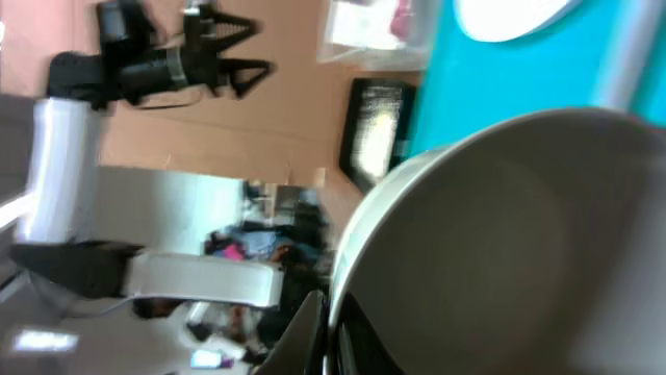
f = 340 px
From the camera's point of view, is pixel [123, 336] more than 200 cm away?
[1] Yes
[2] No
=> [1] Yes
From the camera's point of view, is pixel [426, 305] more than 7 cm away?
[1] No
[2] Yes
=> [2] Yes
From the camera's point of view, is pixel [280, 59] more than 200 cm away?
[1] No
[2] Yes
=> [1] No
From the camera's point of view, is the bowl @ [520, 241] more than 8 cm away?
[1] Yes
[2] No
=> [1] Yes
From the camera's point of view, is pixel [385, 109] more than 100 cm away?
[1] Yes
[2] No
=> [2] No
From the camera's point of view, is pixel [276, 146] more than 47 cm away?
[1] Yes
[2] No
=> [1] Yes
